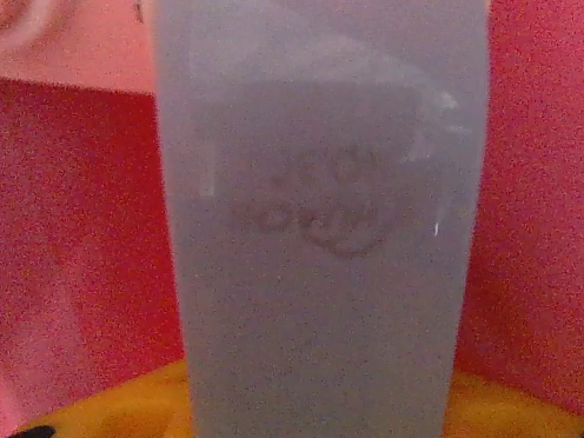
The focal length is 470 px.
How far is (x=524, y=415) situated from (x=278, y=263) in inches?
1.83

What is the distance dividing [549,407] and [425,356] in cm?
2.8

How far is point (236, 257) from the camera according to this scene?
0.168ft

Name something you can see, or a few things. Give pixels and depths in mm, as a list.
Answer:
- grey book (322, 220): 51 mm

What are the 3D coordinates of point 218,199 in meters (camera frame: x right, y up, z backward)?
(-0.008, 0.002, -0.050)

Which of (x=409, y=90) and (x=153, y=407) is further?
(x=153, y=407)

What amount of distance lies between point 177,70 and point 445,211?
3.2 cm

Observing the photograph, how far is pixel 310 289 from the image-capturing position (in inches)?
2.11

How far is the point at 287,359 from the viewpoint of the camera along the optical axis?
0.185ft

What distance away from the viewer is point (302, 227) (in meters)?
0.051

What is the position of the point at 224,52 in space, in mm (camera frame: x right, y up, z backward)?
(-7, 17, -46)

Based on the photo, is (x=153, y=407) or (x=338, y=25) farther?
(x=153, y=407)

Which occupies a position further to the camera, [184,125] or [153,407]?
[153,407]

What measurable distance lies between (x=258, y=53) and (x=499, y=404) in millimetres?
62

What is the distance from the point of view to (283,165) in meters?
0.049

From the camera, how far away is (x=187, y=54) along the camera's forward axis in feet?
0.152

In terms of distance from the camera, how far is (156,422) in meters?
0.071

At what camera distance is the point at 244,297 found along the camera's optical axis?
53mm
